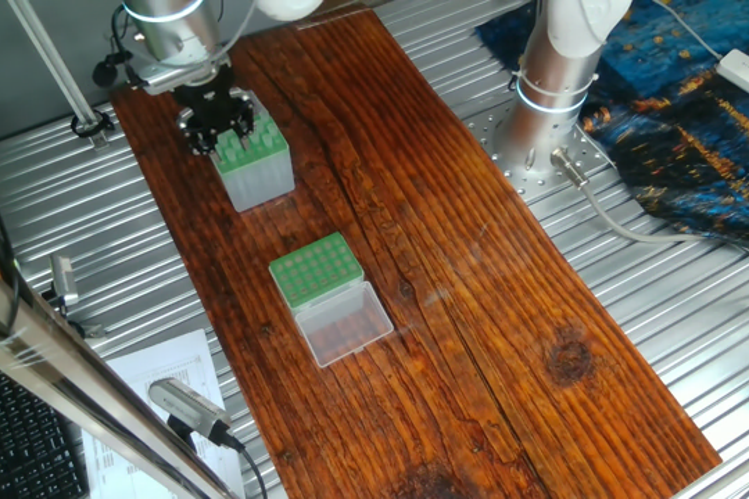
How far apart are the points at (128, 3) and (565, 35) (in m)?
0.606
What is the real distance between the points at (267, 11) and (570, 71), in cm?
53.2
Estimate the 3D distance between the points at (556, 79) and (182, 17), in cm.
58.8
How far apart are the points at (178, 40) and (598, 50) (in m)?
0.629
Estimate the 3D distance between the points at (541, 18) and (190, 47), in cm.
53.0
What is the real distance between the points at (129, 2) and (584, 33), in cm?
62.9
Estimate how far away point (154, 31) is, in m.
0.774
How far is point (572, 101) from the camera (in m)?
1.094
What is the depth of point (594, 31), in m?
0.953
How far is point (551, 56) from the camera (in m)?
1.010
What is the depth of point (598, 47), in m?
0.998
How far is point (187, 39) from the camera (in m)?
0.787
